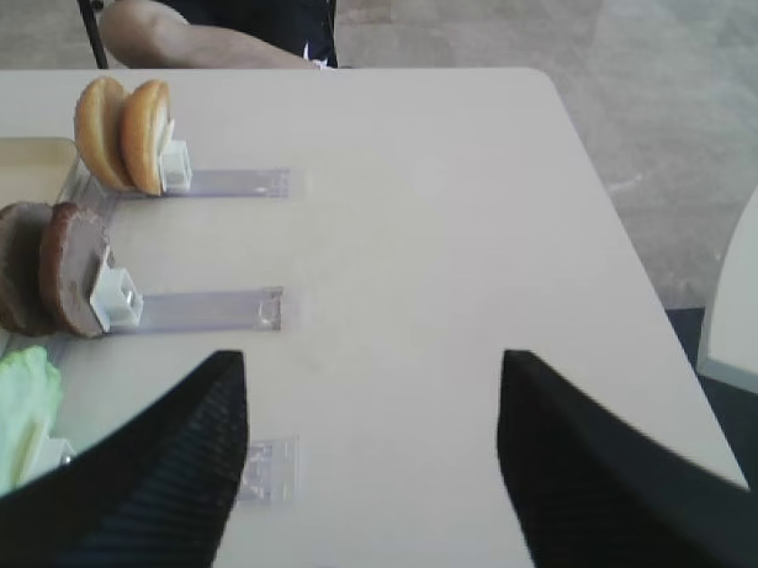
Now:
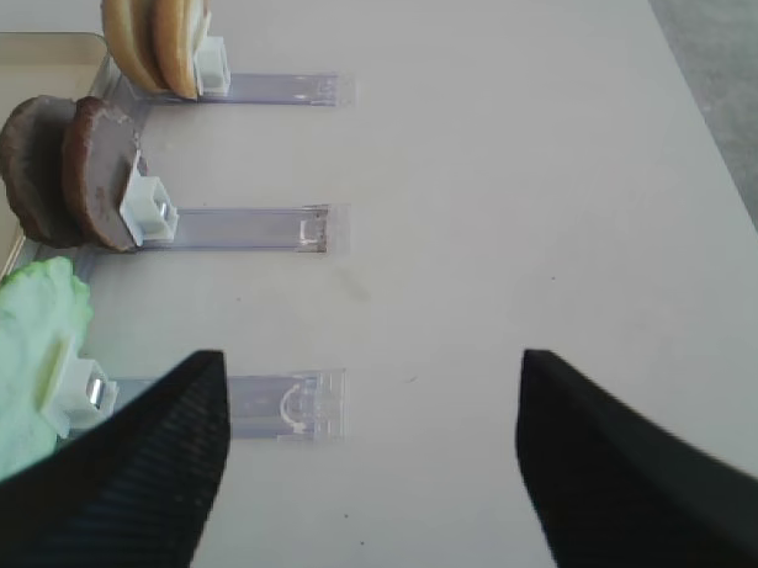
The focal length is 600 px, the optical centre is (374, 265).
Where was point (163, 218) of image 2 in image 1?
[129, 305]
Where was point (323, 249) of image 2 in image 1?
[278, 327]
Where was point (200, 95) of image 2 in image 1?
[164, 191]
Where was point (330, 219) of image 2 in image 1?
[284, 300]
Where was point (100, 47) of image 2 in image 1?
[70, 150]
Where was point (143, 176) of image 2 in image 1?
[112, 268]
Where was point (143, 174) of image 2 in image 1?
[111, 266]
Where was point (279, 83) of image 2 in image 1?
[236, 177]
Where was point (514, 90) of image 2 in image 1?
[446, 178]
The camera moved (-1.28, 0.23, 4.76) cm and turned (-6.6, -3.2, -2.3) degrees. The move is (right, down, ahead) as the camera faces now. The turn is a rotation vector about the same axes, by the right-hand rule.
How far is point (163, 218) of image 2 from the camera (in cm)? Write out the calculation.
Same point in image 1: (129, 305)
Lens distortion: small
With the camera's turn undone = (129, 305) rotated by (6.6, 3.2, 2.3) degrees = (167, 227)
Parallax in y = 227 - 218 = 9 px, too small to triangulate
Estimated depth ≈ 38.6 cm
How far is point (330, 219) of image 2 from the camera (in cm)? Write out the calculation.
Same point in image 1: (284, 300)
Lens distortion: small
With the camera's turn undone = (284, 300) rotated by (6.6, 3.2, 2.3) degrees = (318, 228)
Parallax in x = 318 - 330 = -12 px
Pixels from centre = 318 - 374 = -56 px
Depth = (focal length × move right - pixels from centre × move ahead) / parallax = (600 × (-1.28) - (-56) × 4.76) / (-12) = (-768 - (-266.56)) / (-12) = -501.44 / (-12) = 41.8 cm
